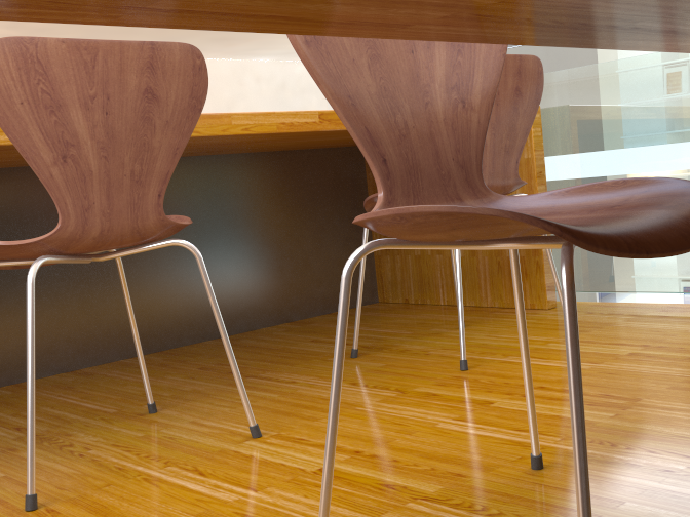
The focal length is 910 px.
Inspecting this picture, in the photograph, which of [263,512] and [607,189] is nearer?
[607,189]

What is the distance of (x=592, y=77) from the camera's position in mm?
2633

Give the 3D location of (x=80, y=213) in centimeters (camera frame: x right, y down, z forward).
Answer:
(-41, -7, 144)

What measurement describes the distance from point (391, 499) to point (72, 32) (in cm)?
1017

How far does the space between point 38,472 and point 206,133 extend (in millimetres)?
753

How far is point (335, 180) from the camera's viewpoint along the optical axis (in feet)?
10.2

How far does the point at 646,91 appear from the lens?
253cm

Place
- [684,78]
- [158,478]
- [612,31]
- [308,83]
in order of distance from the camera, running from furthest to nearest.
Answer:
[308,83], [684,78], [158,478], [612,31]

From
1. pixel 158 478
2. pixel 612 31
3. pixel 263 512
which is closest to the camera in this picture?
pixel 612 31

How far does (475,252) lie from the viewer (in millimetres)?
2866

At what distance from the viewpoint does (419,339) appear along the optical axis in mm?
2427

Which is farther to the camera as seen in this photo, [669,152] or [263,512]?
[669,152]

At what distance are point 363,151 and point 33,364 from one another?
0.66 m

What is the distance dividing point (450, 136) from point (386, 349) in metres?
1.26

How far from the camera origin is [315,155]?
3041mm

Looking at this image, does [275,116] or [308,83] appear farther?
[308,83]

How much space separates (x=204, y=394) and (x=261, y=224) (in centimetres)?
97

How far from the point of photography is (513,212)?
0.80 meters

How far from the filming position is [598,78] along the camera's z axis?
2.62 meters

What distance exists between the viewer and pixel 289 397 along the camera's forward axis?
190cm

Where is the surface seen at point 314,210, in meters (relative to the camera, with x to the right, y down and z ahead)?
(-0.10, -0.16, 3.04)

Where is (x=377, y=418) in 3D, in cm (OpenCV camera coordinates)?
(6, 29, 166)

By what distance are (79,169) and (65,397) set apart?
883 mm
